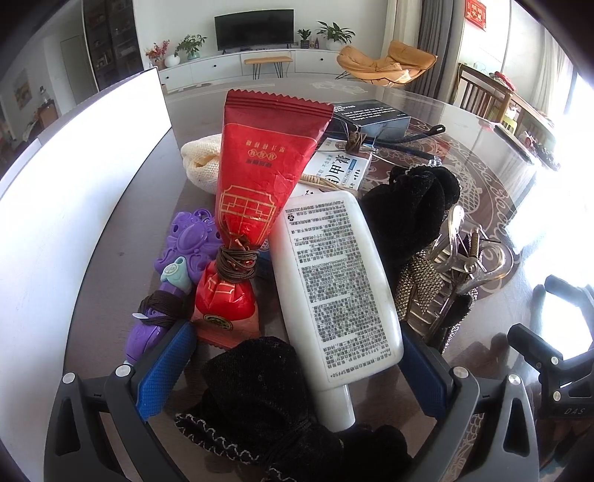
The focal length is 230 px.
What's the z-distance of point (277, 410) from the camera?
6.0 centimetres
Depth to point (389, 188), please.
10.9 centimetres
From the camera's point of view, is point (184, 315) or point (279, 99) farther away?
point (184, 315)
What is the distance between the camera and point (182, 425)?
6.1 centimetres
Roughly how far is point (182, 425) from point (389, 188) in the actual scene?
14.5 centimetres
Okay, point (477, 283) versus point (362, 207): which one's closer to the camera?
point (477, 283)
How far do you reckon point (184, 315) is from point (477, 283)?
14.2 centimetres
